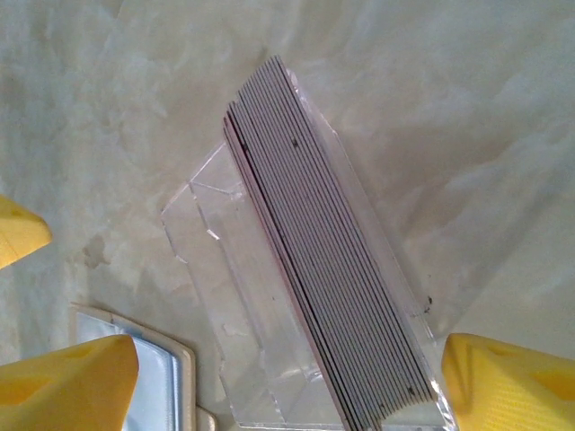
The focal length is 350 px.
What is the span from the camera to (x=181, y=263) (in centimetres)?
23.3

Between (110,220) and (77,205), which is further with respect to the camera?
(77,205)

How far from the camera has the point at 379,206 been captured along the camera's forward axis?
0.152 meters

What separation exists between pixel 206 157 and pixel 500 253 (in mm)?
159

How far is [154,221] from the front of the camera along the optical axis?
0.247 metres

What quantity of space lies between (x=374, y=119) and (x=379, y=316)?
3.97 inches

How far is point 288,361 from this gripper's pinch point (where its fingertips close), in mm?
104

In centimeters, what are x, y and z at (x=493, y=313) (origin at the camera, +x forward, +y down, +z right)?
(13.1, 3.5, 7.7)

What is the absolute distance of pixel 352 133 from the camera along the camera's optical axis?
0.156 m

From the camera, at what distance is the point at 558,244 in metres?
0.118

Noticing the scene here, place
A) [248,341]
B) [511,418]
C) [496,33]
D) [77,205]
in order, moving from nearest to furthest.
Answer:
[511,418]
[496,33]
[248,341]
[77,205]

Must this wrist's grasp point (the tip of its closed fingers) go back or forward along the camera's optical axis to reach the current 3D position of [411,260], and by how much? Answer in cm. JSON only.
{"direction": "forward", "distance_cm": 5.3}

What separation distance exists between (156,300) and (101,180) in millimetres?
110

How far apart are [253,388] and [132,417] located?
135 mm

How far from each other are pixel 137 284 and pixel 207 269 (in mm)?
81

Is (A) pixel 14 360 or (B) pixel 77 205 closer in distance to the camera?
(B) pixel 77 205

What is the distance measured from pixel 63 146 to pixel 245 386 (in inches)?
10.39

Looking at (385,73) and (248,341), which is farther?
(248,341)

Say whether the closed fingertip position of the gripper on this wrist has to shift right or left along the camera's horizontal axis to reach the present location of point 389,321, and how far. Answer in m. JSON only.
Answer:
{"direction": "right", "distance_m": 0.020}

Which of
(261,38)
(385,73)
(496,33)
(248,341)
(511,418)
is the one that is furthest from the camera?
(248,341)

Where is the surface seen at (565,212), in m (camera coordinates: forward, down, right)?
(0.116, -0.002, 0.092)

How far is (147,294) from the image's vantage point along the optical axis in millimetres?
260

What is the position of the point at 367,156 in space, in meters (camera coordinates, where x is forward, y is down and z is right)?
(0.153, -0.027, 0.034)

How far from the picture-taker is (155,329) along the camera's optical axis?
0.258m

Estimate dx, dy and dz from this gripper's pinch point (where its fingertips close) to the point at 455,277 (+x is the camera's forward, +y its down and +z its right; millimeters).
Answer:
(44, -13, 65)

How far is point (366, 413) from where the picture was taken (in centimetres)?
7.3

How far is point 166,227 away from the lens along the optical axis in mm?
239
